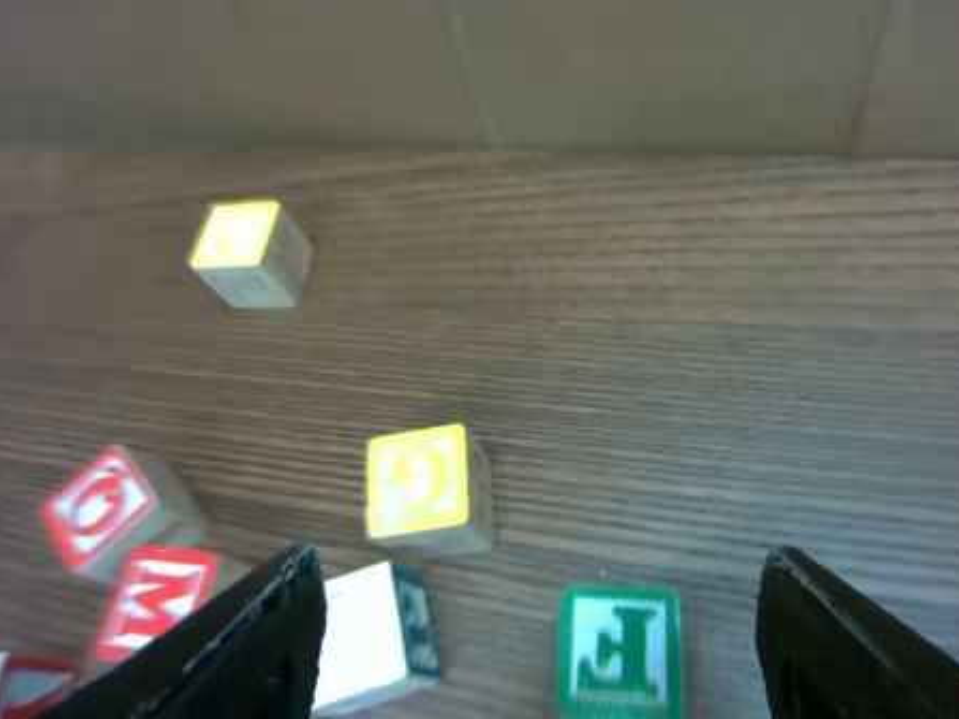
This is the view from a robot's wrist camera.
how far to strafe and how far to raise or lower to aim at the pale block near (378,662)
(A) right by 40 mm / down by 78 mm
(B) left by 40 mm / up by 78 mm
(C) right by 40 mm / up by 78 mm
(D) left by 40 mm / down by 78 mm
D
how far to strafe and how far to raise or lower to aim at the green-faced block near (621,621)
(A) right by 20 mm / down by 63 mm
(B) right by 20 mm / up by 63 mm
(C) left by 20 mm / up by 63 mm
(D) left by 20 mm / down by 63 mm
A
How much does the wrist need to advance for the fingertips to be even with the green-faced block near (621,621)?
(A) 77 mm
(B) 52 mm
B
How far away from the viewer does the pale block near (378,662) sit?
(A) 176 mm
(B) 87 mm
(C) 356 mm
A
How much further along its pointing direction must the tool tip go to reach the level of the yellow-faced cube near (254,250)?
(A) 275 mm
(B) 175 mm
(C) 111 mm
B
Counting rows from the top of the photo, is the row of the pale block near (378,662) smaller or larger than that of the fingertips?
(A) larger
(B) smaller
A
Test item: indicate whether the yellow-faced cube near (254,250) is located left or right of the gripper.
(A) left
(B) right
A
